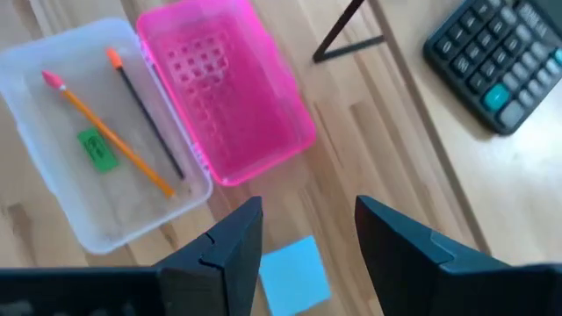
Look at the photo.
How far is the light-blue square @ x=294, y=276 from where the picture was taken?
0.345 m
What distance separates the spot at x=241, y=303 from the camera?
0.075 m
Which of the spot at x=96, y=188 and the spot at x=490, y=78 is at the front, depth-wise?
The spot at x=490, y=78
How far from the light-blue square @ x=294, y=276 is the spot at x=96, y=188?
0.246 m
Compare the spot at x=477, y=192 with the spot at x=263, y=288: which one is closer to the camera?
The spot at x=477, y=192
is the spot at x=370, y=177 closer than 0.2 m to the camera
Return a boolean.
False
